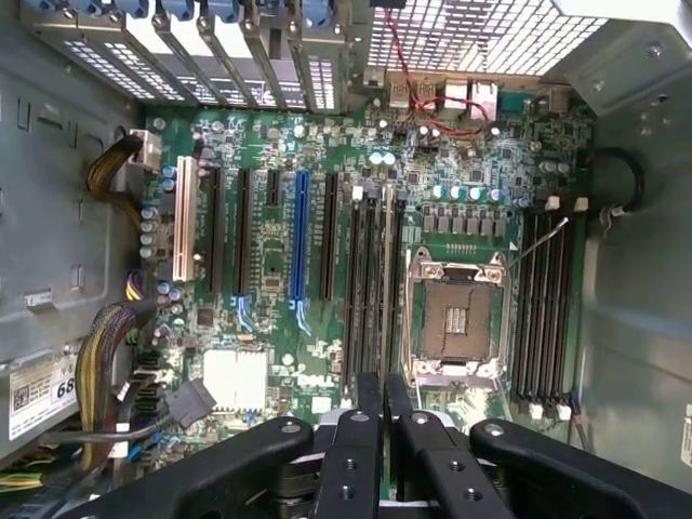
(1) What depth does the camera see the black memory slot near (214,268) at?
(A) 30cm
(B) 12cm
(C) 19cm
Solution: A
